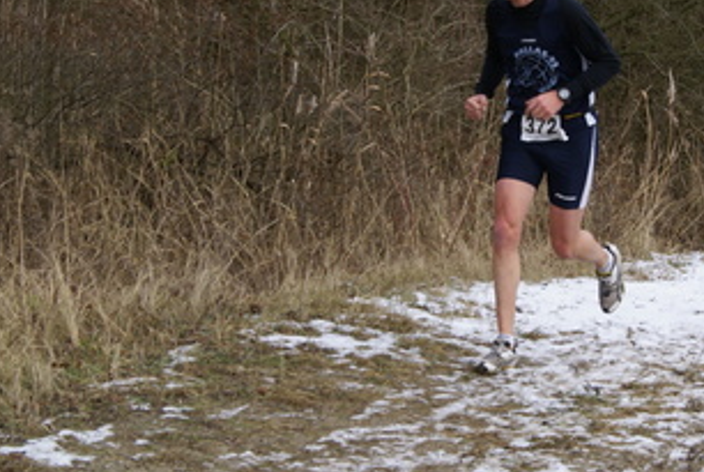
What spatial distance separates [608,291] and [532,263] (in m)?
2.02

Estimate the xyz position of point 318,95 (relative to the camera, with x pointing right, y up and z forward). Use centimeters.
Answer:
(-21, 90, 947)

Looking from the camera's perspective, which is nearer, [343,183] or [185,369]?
[185,369]

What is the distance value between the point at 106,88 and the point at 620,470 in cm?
475

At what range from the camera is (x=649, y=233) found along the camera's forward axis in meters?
10.4

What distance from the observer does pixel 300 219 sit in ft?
29.0

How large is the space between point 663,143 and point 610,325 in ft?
20.8

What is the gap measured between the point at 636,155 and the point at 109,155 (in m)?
6.64

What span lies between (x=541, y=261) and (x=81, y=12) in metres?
3.31

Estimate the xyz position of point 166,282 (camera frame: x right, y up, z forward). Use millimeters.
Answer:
(-895, -222, 7260)

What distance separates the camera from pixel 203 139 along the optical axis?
9029mm

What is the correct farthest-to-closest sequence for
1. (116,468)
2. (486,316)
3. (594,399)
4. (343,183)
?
(343,183) > (486,316) > (594,399) > (116,468)

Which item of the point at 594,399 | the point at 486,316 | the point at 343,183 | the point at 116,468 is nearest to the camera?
the point at 116,468

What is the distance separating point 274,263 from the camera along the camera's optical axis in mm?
8286

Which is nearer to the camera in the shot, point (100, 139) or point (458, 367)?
point (458, 367)

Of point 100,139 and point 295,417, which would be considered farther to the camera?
point 100,139

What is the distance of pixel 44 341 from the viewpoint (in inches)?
245

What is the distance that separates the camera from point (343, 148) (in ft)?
30.4

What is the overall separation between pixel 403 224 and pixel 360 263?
65 cm

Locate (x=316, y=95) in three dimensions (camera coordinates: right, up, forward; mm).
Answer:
(-231, 916, 9577)

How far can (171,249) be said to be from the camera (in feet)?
26.7

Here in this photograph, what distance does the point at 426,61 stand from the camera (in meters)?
11.0

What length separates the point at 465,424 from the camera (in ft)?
18.6
